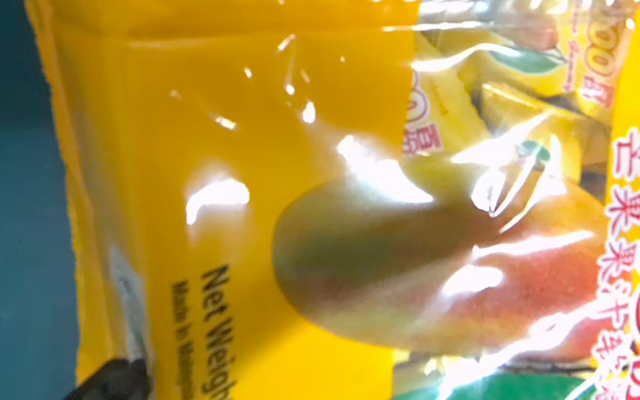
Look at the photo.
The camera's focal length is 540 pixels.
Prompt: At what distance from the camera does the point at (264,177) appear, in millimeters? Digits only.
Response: 88

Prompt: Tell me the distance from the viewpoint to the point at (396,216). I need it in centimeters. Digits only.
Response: 9.7

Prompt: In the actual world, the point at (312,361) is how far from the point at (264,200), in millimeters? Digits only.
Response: 30

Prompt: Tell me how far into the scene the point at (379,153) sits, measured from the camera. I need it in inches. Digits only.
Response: 3.6

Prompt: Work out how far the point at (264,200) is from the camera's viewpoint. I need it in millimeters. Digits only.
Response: 89

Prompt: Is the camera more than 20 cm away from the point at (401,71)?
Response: no

